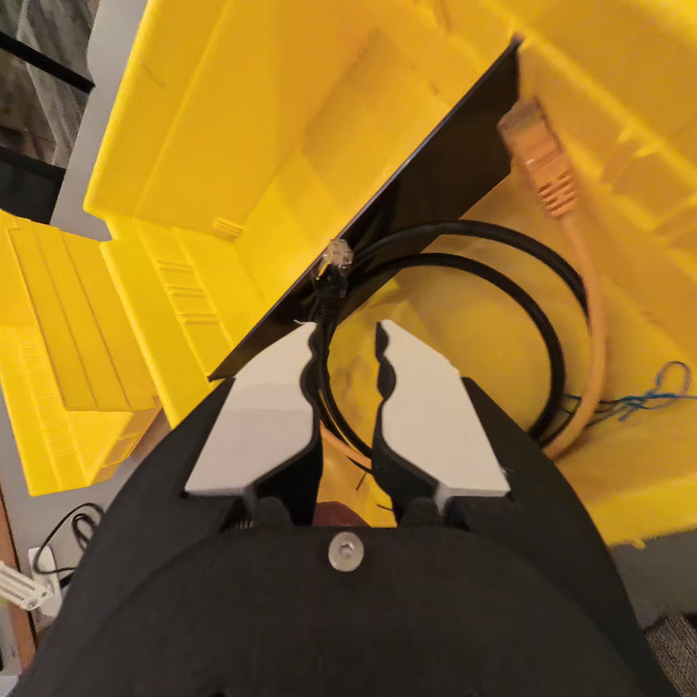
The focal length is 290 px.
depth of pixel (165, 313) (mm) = 183
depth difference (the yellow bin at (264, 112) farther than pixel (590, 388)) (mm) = 72
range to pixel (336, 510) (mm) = 154
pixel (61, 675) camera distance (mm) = 40
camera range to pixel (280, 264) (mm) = 241
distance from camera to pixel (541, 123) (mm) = 96
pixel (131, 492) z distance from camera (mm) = 62
